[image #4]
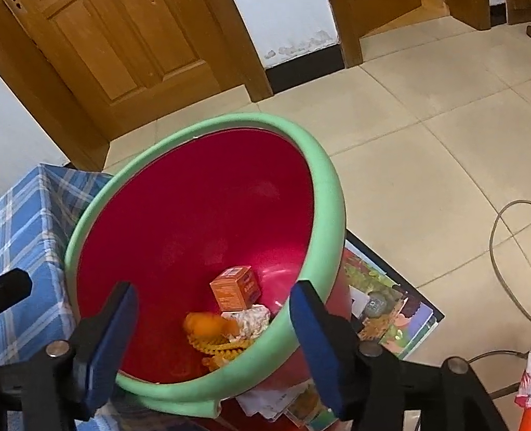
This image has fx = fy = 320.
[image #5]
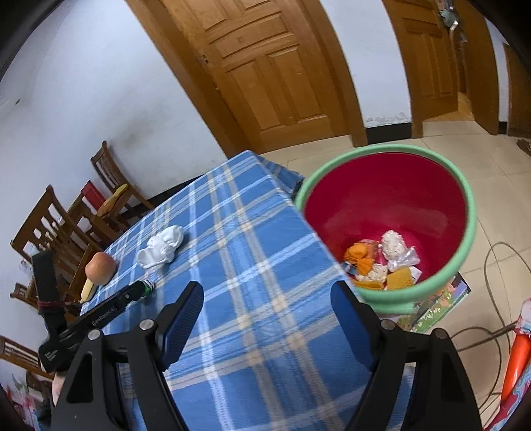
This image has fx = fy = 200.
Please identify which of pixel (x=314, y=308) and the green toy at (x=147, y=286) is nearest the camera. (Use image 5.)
pixel (x=314, y=308)
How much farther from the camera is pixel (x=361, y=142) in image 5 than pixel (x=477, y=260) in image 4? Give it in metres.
0.519 meters
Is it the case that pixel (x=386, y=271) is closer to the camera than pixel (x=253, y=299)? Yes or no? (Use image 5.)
no
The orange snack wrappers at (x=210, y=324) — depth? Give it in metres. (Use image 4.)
0.375 meters
